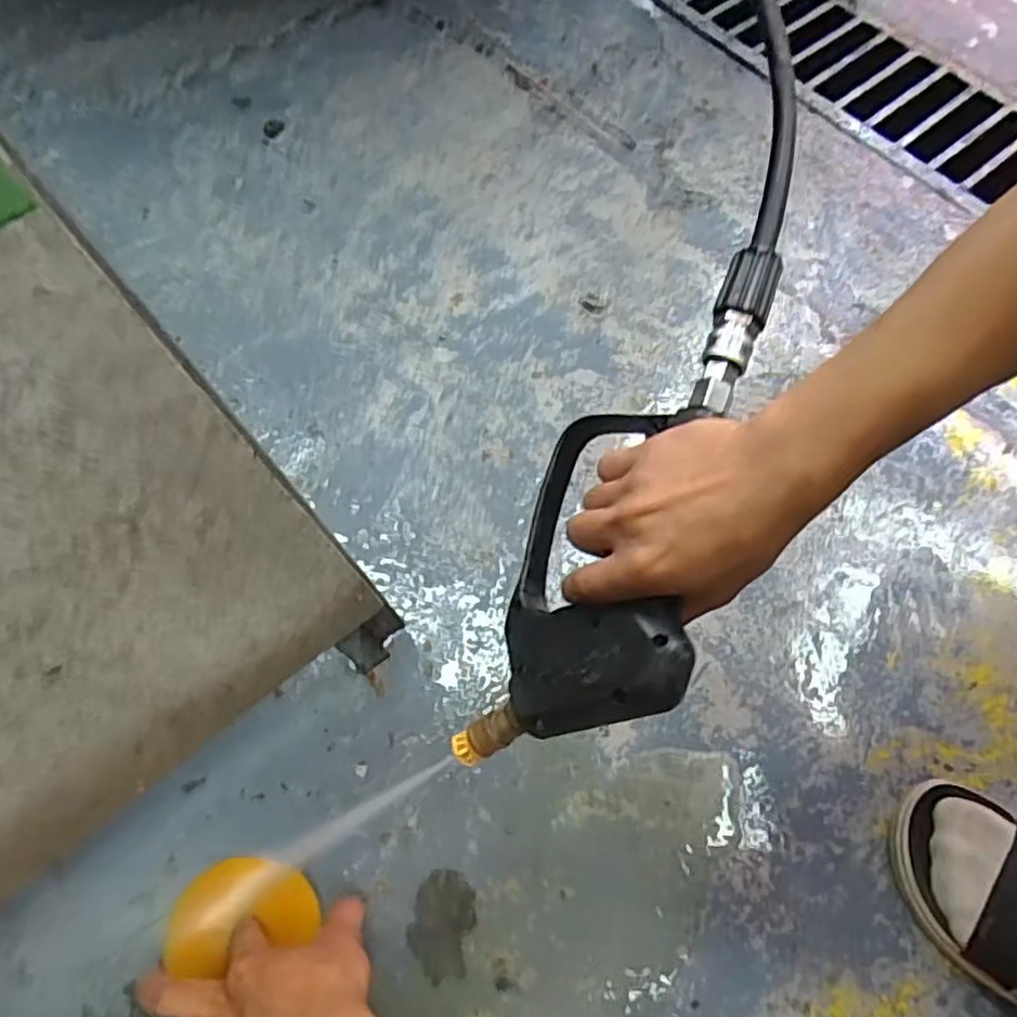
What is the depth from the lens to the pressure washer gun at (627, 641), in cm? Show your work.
Edge pixels: (737, 253), (568, 736)
True size parallel to the image plane ≈ 31.1 cm
Apparent size = √((737 − 568)² + (736 − 253)²) = 512 px
Focal length ≈ 720 px
Depth = focal length × true size / apparent size = 720 × 31.1 / 512 = 43.7 cm
